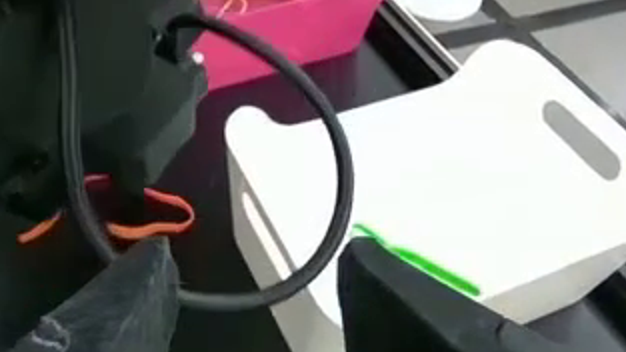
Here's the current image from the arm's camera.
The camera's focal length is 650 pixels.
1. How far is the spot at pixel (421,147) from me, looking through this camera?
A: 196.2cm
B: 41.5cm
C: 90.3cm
B
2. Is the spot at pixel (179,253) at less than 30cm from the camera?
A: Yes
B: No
B
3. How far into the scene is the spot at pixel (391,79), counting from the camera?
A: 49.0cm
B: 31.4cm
A
